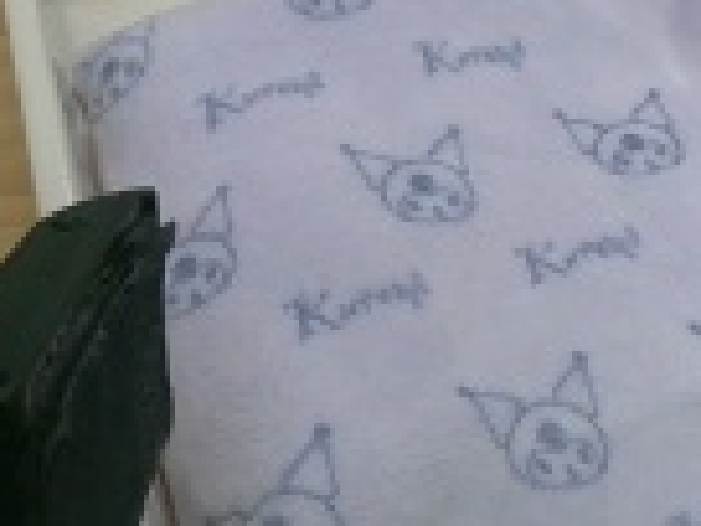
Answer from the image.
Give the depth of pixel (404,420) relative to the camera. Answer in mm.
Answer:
Roughly 196 millimetres from the viewpoint.
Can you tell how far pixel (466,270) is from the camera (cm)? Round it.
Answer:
Maybe 22 centimetres.
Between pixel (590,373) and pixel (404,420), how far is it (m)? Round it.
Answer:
roughly 0.04 metres
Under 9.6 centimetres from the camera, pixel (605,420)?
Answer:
Nope
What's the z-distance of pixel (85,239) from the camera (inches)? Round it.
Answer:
It's roughly 4 inches from the lens.
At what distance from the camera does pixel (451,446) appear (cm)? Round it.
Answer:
20 centimetres from the camera.
